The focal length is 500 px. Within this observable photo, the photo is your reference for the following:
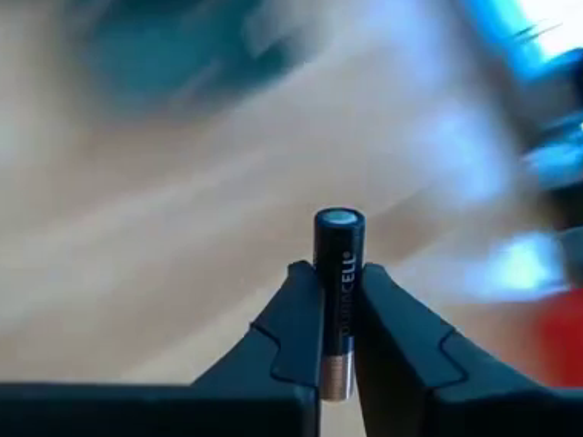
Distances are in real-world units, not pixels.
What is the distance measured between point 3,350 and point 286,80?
26.6 cm

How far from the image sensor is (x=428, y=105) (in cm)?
49.7

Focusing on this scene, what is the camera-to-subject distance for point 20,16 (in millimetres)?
275

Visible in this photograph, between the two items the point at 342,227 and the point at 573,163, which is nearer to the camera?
the point at 342,227

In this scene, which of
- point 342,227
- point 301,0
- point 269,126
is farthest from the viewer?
point 301,0

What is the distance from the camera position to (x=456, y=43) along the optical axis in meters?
0.553

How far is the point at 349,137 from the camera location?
0.419 metres

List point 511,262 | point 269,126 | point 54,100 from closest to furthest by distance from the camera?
1. point 54,100
2. point 269,126
3. point 511,262

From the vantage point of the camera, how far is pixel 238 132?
0.351 metres

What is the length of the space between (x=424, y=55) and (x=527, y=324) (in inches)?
11.66

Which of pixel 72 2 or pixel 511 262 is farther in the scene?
pixel 511 262

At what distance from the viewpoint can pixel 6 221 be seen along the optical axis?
0.252 metres

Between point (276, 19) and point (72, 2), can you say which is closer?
point (72, 2)

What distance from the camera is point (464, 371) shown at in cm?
6.3

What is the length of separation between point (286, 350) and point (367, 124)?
0.387 metres

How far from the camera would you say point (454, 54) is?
54.6 centimetres

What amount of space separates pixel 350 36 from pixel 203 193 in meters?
0.223

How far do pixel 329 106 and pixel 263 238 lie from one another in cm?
13.5

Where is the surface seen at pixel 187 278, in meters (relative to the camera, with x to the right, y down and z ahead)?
(-0.065, 0.037, 0.307)

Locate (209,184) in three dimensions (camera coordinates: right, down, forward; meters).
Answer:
(-0.055, -0.023, 0.329)

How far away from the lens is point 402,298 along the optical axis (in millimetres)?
87

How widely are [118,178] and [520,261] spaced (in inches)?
16.97

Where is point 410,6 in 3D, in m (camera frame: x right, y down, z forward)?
(0.123, -0.221, 0.514)
